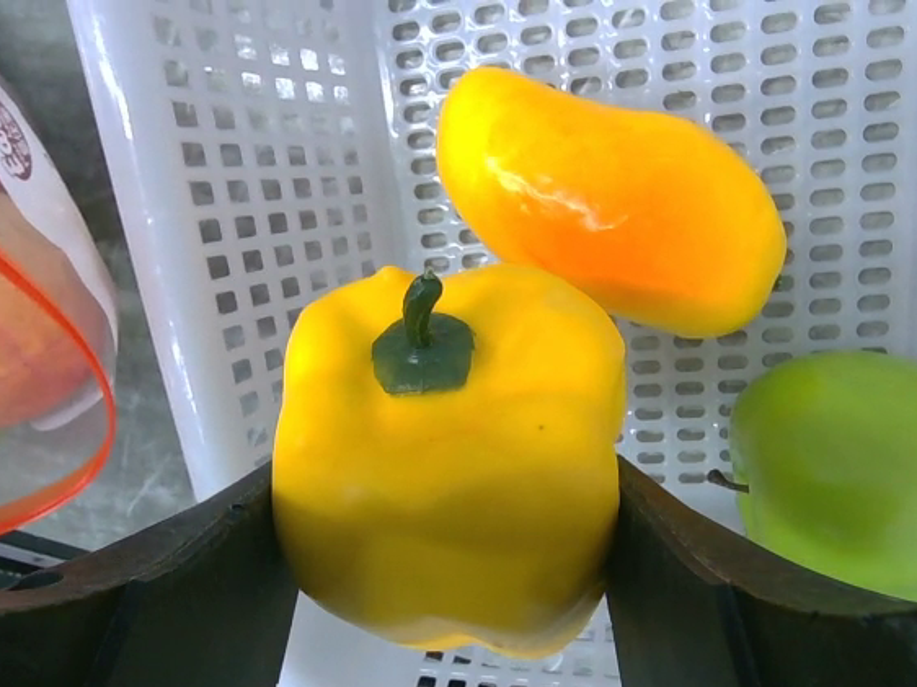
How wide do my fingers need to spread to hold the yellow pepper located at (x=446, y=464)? approximately 6.0 centimetres
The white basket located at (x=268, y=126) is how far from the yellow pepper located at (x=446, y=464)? approximately 14.7 centimetres
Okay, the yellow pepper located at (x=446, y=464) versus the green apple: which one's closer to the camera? the yellow pepper
